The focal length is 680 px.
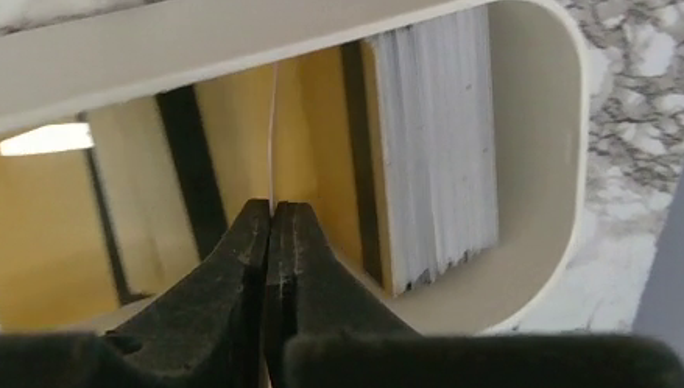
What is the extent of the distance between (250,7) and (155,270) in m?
0.10

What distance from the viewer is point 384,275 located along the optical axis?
0.687 feet

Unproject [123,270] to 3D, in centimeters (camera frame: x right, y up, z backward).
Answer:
(-7.2, -2.5, -22.2)

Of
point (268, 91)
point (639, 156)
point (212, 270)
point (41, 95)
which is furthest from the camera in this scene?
point (639, 156)

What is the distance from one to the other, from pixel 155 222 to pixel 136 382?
0.18m

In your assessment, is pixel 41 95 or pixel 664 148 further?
pixel 664 148

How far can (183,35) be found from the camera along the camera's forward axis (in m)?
0.17

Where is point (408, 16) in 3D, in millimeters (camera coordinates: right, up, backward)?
(16, 43, -162)

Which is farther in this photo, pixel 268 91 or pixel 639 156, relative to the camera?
pixel 639 156

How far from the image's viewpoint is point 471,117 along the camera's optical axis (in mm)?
199

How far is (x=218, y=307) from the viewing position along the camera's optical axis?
8.7 centimetres

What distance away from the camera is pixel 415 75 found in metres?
0.18

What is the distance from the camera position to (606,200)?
0.34 metres

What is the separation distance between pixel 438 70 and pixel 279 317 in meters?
0.12

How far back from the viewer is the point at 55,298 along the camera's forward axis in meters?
0.22

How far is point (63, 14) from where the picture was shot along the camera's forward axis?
18.9 cm

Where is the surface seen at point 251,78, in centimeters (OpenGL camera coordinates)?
(-2.9, 3.7, -21.5)

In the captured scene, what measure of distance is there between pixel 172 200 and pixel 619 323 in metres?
0.27

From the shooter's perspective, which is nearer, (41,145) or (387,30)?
(387,30)

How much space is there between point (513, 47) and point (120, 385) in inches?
6.80

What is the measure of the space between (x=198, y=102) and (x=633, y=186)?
232 mm

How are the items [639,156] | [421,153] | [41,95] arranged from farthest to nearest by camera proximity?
[639,156] → [421,153] → [41,95]

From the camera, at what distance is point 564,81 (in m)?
0.19
